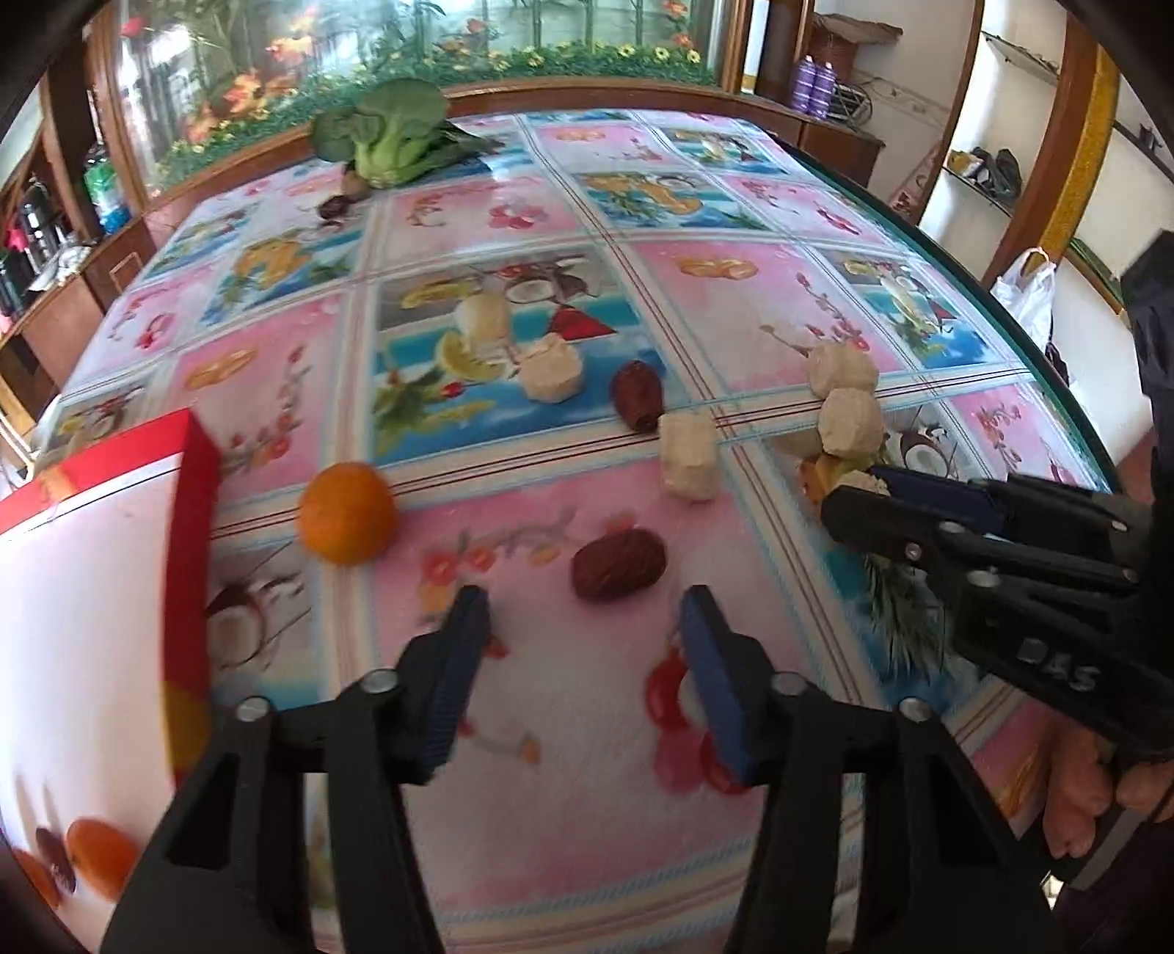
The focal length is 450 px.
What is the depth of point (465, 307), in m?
0.195
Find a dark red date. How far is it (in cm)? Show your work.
Location: (618, 563)
Opposite edges: (572, 583), (665, 545)
Apparent size = sqrt((665 - 572)^2 + (583 - 545)^2) = 100 px
True size ≈ 2.7 cm
Distance from the camera = focal length * true size / apparent size = 450 * 2.7 / 100 = 12.2 cm
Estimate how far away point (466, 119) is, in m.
0.389
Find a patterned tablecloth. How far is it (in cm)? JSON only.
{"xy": [734, 294], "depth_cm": 21.1}
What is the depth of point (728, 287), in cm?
21.5
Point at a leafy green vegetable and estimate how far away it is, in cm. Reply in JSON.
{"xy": [389, 140], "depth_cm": 25.9}
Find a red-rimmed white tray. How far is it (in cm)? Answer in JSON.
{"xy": [193, 514], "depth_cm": 11.5}
